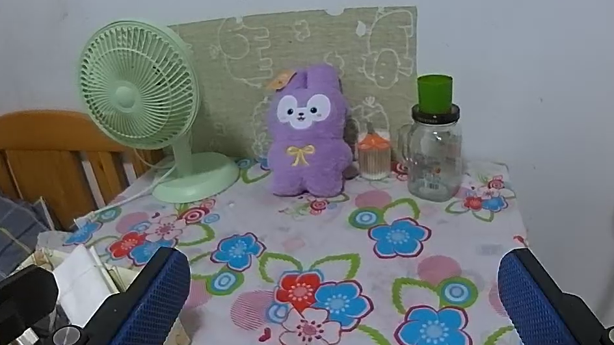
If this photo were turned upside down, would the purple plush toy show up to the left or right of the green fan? left
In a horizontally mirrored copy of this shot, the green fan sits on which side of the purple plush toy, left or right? right
